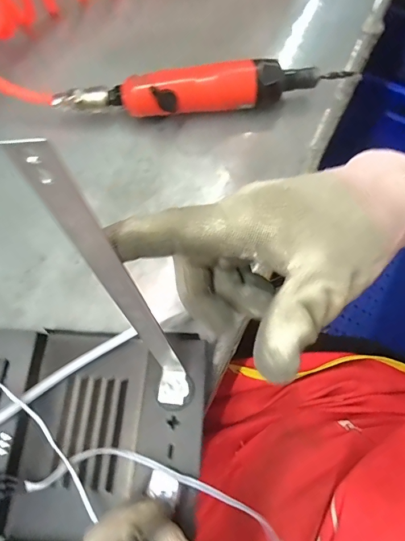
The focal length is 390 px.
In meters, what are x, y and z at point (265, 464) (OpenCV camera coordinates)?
(0.061, 0.188, 0.375)

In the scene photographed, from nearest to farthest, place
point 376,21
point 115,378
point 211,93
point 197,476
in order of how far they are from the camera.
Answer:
point 197,476 → point 115,378 → point 211,93 → point 376,21

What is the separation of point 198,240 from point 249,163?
8.84 inches

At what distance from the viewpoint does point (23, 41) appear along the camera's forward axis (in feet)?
1.351

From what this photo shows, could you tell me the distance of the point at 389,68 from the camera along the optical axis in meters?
1.051

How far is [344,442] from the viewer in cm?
35.0

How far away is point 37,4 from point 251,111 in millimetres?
251

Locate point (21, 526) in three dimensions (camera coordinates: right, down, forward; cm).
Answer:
(-13.1, 18.6, 28.0)

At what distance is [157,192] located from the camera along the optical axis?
1.206 ft

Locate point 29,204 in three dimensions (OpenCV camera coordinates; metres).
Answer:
(-0.164, -0.063, 0.363)

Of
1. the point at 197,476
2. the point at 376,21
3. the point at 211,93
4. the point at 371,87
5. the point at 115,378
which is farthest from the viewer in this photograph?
the point at 371,87

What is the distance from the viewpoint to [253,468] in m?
0.377

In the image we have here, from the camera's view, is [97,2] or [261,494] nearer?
[261,494]

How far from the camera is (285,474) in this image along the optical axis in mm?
359

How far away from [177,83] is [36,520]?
1.210 ft

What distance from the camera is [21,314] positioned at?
340 millimetres

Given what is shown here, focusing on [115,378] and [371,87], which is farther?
[371,87]

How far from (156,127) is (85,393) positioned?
255mm

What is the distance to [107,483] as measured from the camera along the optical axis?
11.43 inches

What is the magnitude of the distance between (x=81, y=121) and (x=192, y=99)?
0.374ft

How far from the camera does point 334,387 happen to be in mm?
402

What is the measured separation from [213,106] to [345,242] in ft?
0.808

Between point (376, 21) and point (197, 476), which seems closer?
point (197, 476)
